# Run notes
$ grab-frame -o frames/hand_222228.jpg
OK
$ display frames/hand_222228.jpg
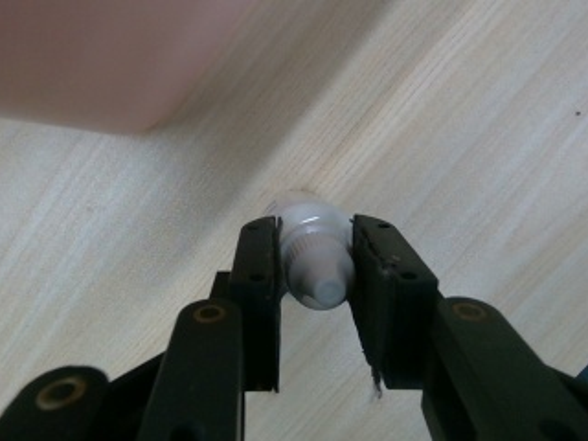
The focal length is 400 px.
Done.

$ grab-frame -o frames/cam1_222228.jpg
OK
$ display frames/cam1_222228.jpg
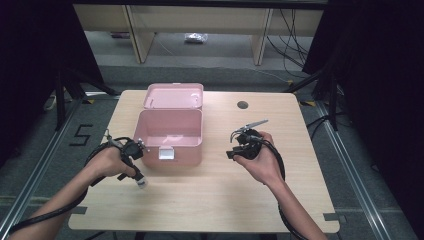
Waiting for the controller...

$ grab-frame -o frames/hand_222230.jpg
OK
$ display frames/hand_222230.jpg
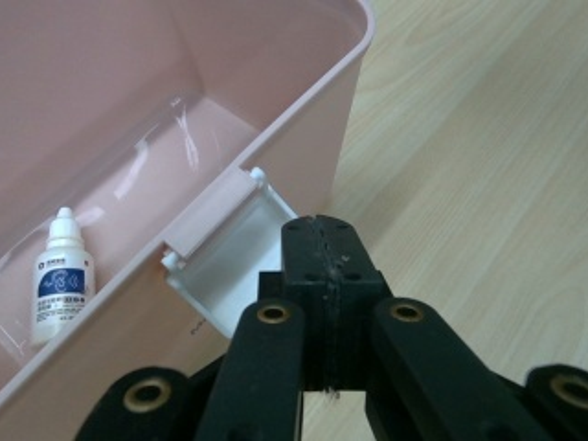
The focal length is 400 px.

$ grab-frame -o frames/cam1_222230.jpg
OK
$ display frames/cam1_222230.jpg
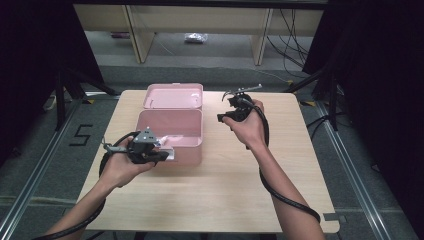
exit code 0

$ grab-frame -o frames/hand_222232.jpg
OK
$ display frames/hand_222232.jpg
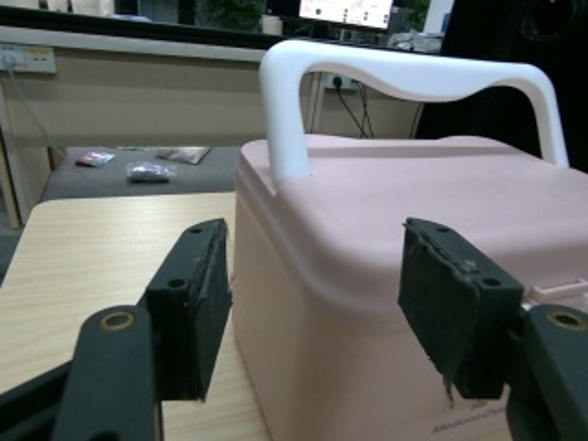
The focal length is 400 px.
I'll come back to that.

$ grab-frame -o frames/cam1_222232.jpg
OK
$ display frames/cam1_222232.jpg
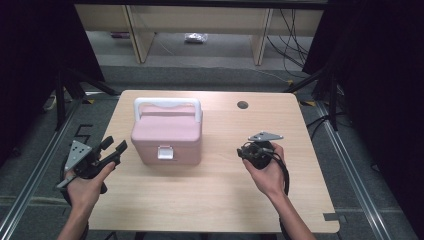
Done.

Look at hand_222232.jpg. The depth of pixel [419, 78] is 227 millimetres.
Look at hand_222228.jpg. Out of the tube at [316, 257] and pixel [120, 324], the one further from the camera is pixel [120, 324].
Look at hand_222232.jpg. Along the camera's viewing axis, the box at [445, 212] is 178 millimetres out.
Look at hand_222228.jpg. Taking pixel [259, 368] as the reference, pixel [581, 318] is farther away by 101 millimetres.
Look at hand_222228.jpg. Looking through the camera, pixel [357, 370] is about 174 millimetres away.
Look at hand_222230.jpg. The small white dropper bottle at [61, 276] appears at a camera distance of 205 millimetres.
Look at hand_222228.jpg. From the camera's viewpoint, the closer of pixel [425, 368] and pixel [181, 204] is pixel [425, 368].
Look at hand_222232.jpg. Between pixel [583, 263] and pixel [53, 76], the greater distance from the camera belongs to pixel [53, 76].
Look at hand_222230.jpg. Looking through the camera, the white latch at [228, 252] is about 130 millimetres away.
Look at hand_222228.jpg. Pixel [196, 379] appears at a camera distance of 55 millimetres.
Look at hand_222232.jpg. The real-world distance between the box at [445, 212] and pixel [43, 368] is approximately 262 millimetres.
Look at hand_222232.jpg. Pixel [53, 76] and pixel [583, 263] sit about 1567 millimetres from each other.
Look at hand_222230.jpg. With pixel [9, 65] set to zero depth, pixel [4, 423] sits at -97 millimetres.
